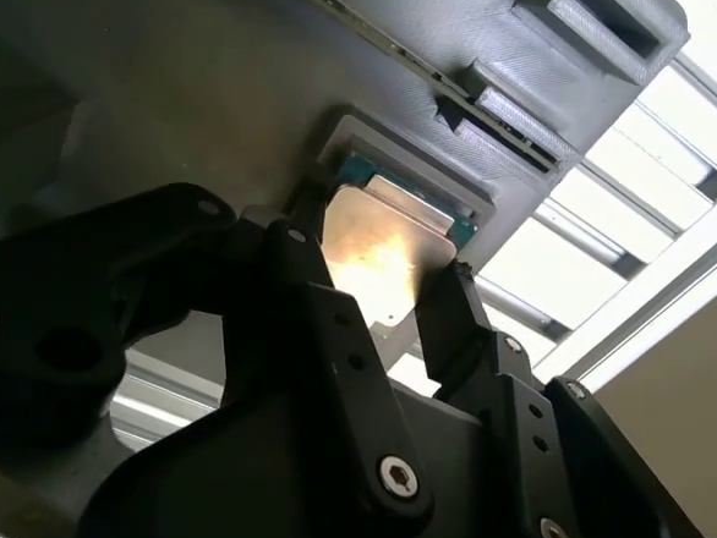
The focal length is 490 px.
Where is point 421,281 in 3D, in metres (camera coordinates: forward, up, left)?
(0.155, -0.004, -0.020)

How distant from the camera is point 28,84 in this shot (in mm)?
144

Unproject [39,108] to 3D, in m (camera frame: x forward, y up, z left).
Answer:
(0.136, 0.046, 0.090)

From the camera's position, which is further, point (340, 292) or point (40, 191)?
point (40, 191)

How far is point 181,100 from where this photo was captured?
14.7 cm

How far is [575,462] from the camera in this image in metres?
0.10

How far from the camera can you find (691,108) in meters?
0.16

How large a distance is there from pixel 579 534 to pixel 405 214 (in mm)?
91

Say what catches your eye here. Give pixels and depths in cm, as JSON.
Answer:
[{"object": "cpu", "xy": [383, 243], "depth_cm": 14.9}]

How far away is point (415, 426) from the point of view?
0.08 m

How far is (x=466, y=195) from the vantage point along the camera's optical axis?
0.15m

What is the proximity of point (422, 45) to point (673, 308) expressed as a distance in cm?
15.2

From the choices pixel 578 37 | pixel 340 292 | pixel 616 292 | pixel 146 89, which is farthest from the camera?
pixel 616 292

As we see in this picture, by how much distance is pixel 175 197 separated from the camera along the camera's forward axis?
10.7 centimetres

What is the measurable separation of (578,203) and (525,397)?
104 millimetres

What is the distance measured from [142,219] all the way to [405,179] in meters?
0.08

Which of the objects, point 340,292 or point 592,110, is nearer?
point 340,292

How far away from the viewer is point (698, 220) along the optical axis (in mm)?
178
